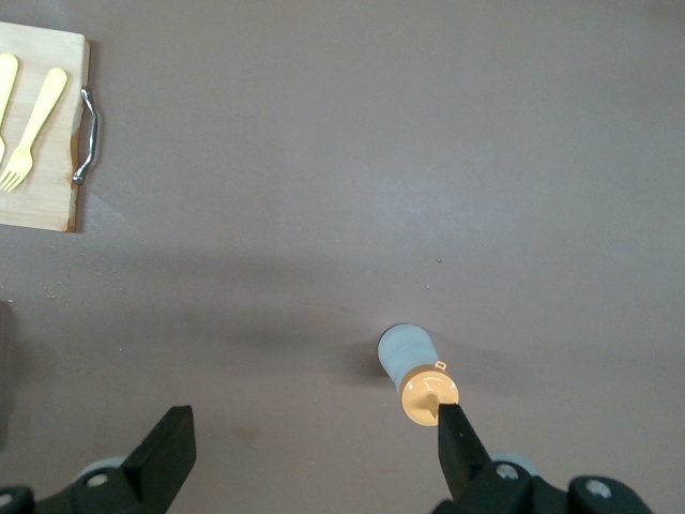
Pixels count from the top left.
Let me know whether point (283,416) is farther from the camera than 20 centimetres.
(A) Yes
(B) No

A

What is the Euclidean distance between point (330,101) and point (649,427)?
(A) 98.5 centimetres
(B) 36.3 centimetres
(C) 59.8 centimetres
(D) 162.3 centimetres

C

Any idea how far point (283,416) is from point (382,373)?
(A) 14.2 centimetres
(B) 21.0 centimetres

A

